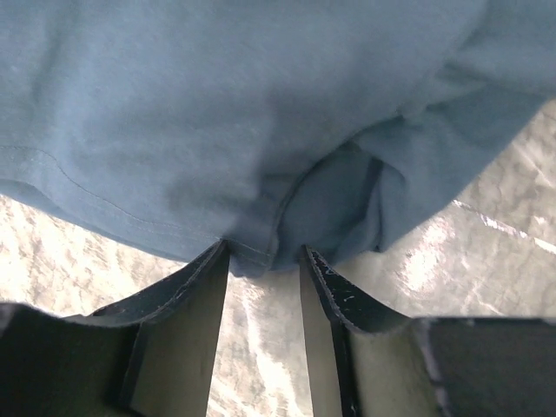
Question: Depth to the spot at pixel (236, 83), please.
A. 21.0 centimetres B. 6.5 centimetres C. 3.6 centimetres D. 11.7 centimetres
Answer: D

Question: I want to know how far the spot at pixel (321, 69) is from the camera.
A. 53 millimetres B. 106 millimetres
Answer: B

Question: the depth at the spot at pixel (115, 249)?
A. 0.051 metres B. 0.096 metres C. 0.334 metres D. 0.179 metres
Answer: D

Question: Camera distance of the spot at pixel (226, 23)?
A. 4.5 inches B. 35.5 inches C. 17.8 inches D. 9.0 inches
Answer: A

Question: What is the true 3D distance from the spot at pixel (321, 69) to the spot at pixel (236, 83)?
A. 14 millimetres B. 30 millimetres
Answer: B

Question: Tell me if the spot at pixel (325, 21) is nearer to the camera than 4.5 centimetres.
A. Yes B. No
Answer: B

